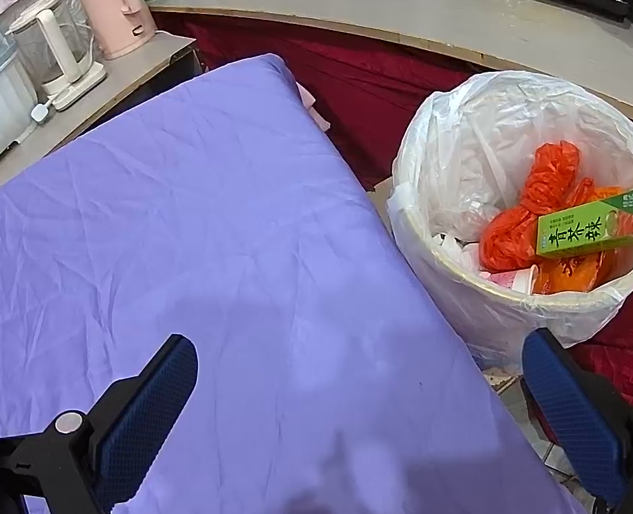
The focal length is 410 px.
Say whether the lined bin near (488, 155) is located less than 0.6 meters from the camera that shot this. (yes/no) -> Yes.
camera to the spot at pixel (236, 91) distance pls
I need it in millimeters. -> I'd say 505 millimeters.
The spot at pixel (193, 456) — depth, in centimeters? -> Somewhere near 26.1 centimeters.
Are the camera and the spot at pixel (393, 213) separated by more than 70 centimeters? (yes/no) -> No.
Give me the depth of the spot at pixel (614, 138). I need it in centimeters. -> About 31.2 centimeters.
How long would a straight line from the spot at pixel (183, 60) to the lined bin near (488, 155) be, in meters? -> It comes to 0.636 meters.
